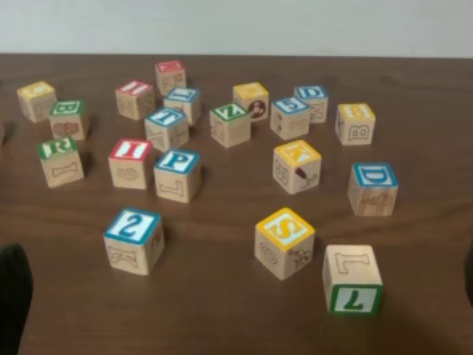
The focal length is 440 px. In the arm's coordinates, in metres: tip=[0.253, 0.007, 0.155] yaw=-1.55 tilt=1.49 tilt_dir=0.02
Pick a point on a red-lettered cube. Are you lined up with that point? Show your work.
Red-lettered cube: pixel (131, 158)
Spot straight below the gripper: below the image
Error right in the image ≈ -0.095 m
Error up in the image ≈ 0.227 m
Image right, in the arm's axes = (cos(yaw), sin(yaw)) = (cos(-1.55), sin(-1.55)) = (0.021, -1.000)
Image up, in the arm's axes = (-sin(yaw), cos(yaw)) = (1.000, 0.021)
Move = error right * image right + error up * image up = -0.095 * (0.021, -1.000) + 0.227 * (1.000, 0.021) = (0.225, 0.100) m
New position = tip + move = (0.253, 0.007) + (0.225, 0.100) = (0.478, 0.107) m
Distance to move = sqrt(0.225^2 + 0.100^2) = 0.246 m
Lined up (within 0.02 m)? 0.246 >= 0.02, so no
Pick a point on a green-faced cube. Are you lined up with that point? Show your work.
Green-faced cube: pixel (350, 270)
Spot straight below the gripper: below the image
Error right in the image ≈ 0.061 m
Error up in the image ≈ 0.117 m
Image right, in the arm's axes = (cos(yaw), sin(yaw)) = (cos(-1.55), sin(-1.55)) = (0.021, -1.000)
Image up, in the arm's axes = (-sin(yaw), cos(yaw)) = (1.000, 0.021)
Move = error right * image right + error up * image up = 0.061 * (0.021, -1.000) + 0.117 * (1.000, 0.021) = (0.118, -0.059) m
New position = tip + move = (0.253, 0.007) + (0.118, -0.059) = (0.371, -0.052) m
Distance to move = sqrt(0.118^2 + (-0.059)^2) = 0.132 m
Lined up (within 0.02 m)? 0.132 >= 0.02, so no
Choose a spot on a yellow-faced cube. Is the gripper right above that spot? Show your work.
Yellow-faced cube: pixel (282, 231)
Spot straight below the gripper: below the image
Error right in the image ≈ 0.022 m
Error up in the image ≈ 0.146 m
Image right, in the arm's axes = (cos(yaw), sin(yaw)) = (cos(-1.55), sin(-1.55)) = (0.021, -1.000)
Image up, in the arm's axes = (-sin(yaw), cos(yaw)) = (1.000, 0.021)
Move = error right * image right + error up * image up = 0.022 * (0.021, -1.000) + 0.146 * (1.000, 0.021) = (0.146, -0.019) m
New position = tip + move = (0.253, 0.007) + (0.146, -0.019) = (0.399, -0.012) m
Distance to move = sqrt(0.146^2 + (-0.019)^2) = 0.147 m
Lined up (within 0.02 m)? 0.147 >= 0.02, so no
